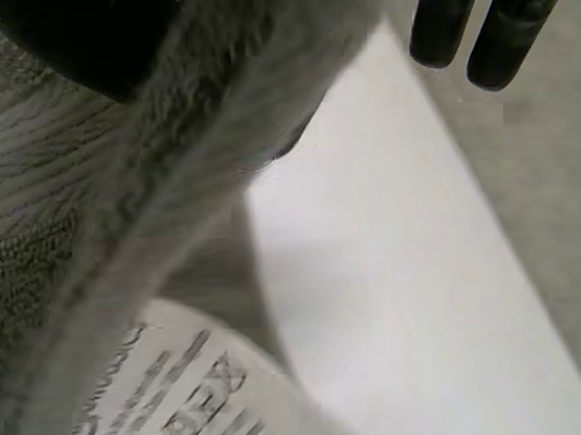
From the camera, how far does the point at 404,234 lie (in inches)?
18.35

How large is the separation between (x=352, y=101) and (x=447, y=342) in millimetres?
223

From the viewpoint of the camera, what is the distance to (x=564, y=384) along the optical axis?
517mm

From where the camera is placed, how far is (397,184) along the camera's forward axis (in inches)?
19.44

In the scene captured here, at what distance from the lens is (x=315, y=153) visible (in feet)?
1.43

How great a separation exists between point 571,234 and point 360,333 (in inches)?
11.21

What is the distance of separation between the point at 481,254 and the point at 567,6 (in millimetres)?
251

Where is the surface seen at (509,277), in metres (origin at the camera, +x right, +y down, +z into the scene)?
(0.212, 0.058, 0.548)

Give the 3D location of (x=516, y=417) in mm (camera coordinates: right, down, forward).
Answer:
(179, 159, 449)

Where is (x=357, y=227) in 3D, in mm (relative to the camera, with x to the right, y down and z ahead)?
(51, 8, 430)

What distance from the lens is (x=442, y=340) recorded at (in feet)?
1.43

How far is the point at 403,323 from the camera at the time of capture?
1.359 ft

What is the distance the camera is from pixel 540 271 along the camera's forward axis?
0.57 m

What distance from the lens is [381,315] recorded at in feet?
1.32

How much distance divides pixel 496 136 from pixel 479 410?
290 mm

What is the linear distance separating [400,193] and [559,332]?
0.23m

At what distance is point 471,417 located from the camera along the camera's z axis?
415 mm
